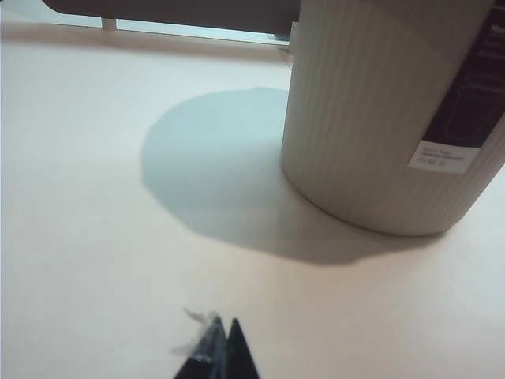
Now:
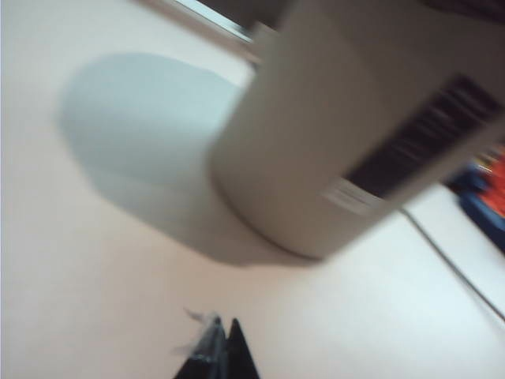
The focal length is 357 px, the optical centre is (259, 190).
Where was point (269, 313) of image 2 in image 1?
[393, 305]
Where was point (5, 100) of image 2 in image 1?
[98, 179]
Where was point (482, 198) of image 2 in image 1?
out of view
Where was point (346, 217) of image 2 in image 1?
[445, 180]
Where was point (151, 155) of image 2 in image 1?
[230, 184]
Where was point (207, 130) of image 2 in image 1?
[273, 143]
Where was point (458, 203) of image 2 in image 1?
out of view
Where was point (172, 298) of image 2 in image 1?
[287, 313]
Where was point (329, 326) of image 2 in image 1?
[467, 302]
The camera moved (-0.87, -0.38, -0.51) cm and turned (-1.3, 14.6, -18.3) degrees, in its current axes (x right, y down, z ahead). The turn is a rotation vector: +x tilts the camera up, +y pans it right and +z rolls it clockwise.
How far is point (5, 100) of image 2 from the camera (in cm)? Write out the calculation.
In image 1: (98, 179)
Lens distortion: small
Without the rotation = (98, 179) rotated by (1.3, -14.6, 18.3) degrees = (-12, 94)
Parallax in x = -12 - 5 = -17 px
Pixels from centre = -12 - 259 = -271 px
Depth = (focal length × move right - pixels from centre × move ahead) / parallax = (357 × (-0.87) - (-271) × (-0.51)) / (-17) = (-310.59 - 138.21) / (-17) = -448.8 / (-17) = 26.4 cm
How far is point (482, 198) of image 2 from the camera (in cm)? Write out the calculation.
In image 1: out of view, so can't triangulate
Depth ≈ 80.4 cm
